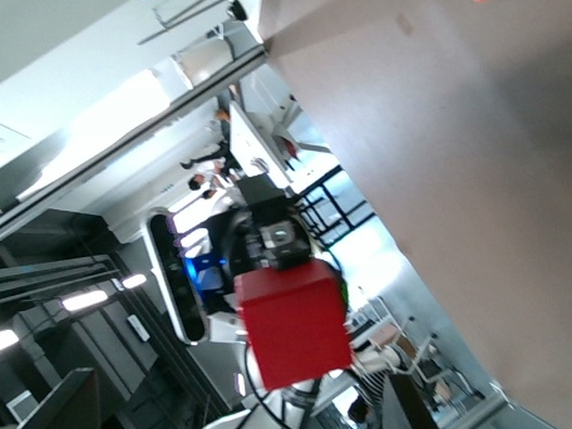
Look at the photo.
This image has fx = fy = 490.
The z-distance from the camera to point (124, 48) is 290.0 centimeters.
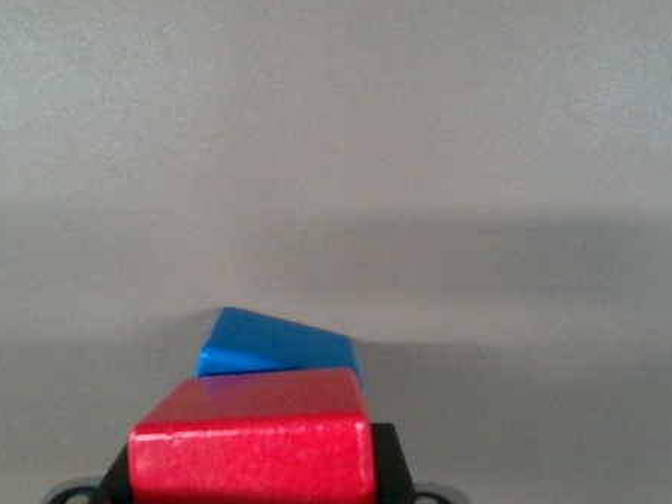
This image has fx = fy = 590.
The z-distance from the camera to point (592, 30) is 20.6 centimeters.
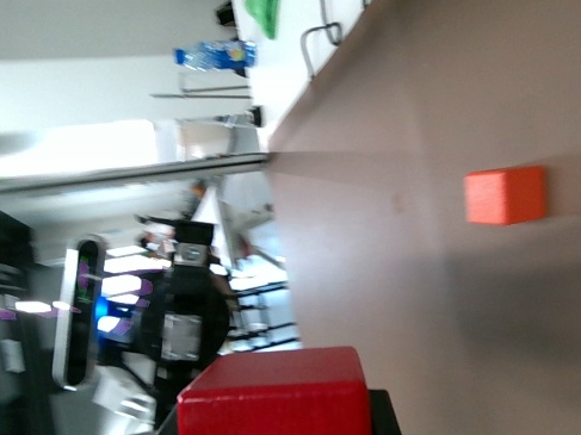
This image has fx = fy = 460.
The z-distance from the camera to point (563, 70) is 37.6 centimeters.
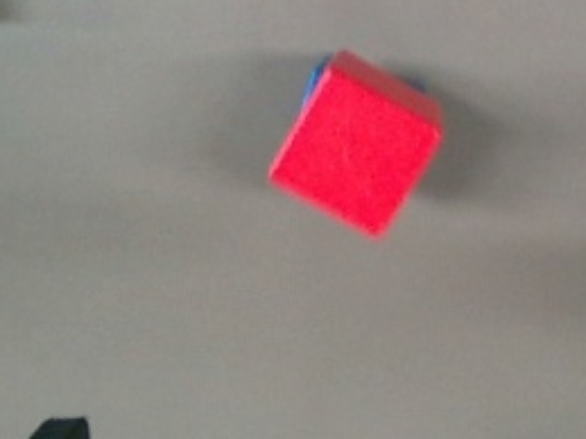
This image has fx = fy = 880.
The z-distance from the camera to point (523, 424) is 45.2 centimeters.
